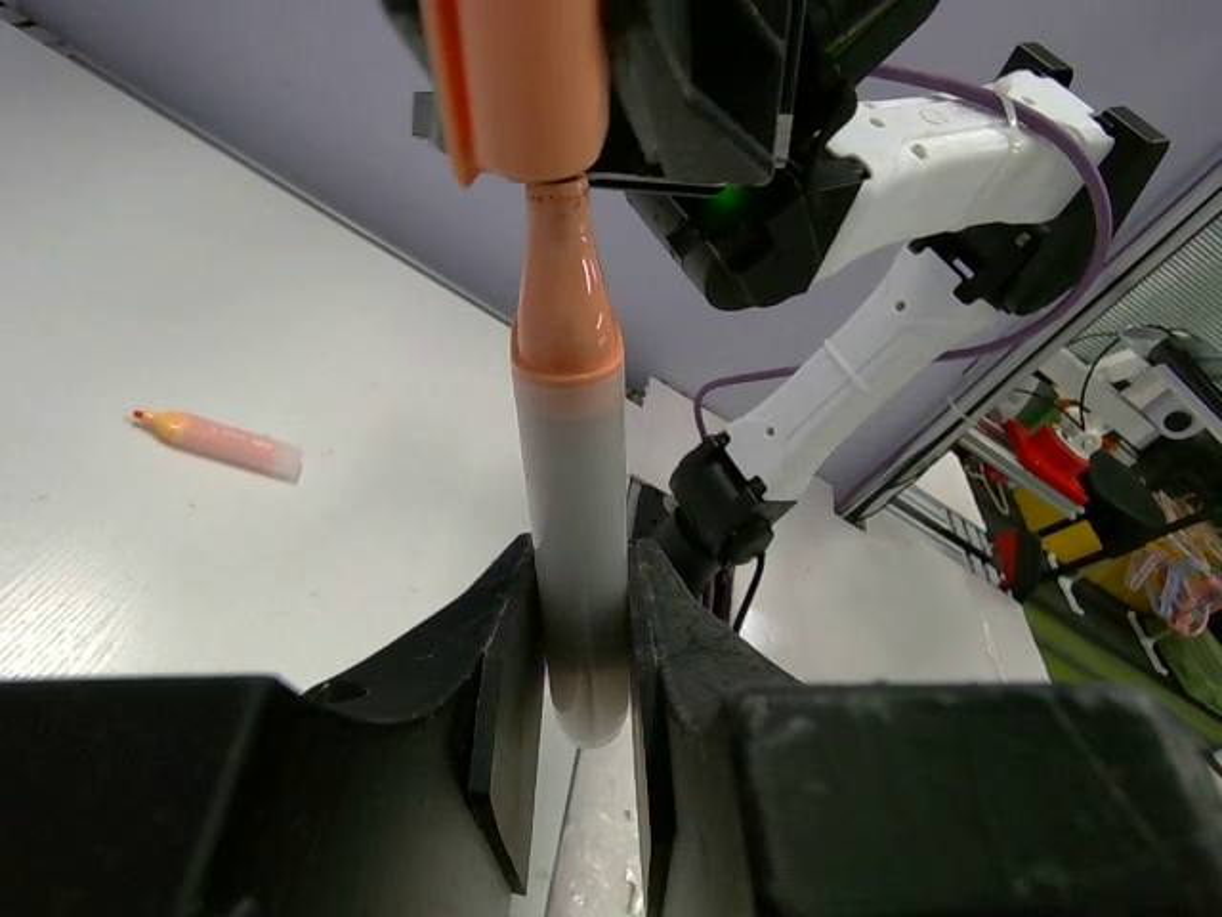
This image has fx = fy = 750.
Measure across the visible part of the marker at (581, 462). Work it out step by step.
Real size: about 1.5 cm
Endpoints: (523, 464), (626, 461)
Size in pixels = sqrt((626 - 523)^2 + (464 - 461)^2) = 103 px
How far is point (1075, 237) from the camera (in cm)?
39.9
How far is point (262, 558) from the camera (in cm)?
46.1
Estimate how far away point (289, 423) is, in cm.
54.5
